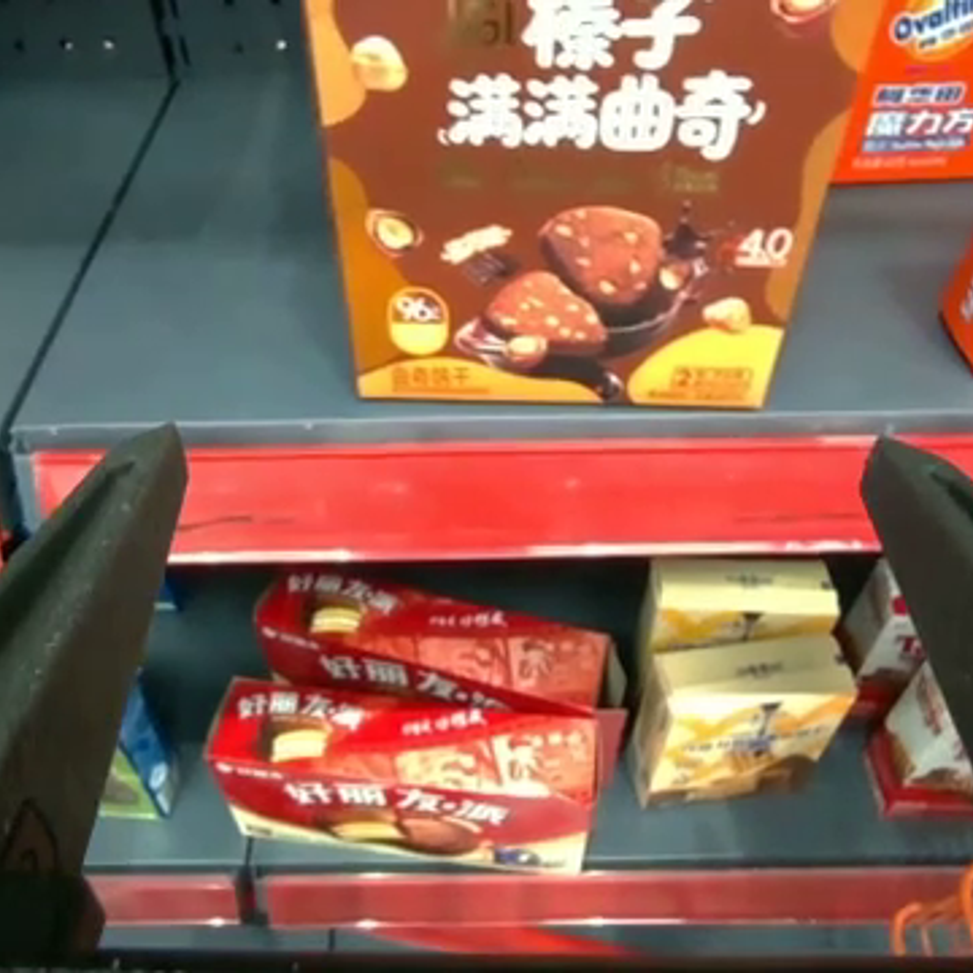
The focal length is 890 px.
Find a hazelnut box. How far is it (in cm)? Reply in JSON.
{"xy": [393, 774], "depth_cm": 52.8}
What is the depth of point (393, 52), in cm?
20.9
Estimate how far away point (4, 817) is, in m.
0.072
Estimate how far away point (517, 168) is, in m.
0.231
